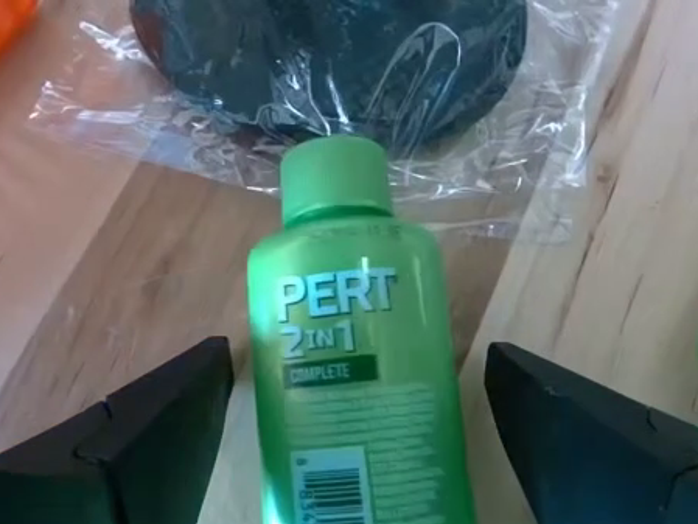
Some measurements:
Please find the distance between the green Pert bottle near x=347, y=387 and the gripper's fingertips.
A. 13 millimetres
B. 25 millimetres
B. 25 millimetres
